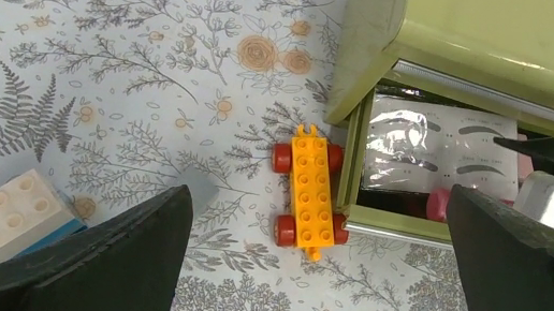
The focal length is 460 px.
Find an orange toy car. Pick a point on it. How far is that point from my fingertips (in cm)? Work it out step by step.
Where the fingertips would meet: pixel (319, 198), depth ≈ 14.9 cm
Orange toy car: pixel (309, 159), depth ≈ 40.3 cm
Forward = object depth - fingertip depth = 40.3 - 14.9 = 25.4 cm
Right of the fingertips ≈ -1.2 cm
Down from the fingertips ≈ -0.2 cm
Total distance = √(forward² + right² + down²) = √(25.4² + (-1.2)² + (-0.2)²) = 25.4 cm
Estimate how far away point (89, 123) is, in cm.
39.0
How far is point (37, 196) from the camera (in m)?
0.274
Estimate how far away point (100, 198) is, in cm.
37.5
